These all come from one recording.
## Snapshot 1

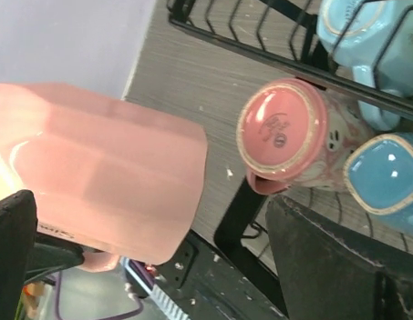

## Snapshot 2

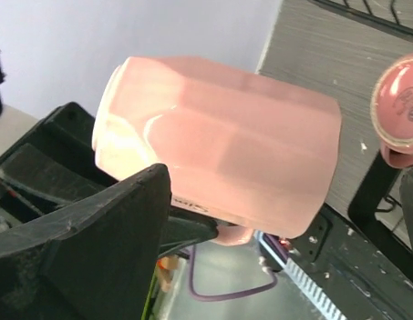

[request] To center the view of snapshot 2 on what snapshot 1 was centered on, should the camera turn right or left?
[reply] Right
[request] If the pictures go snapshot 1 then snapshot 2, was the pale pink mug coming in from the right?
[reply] No
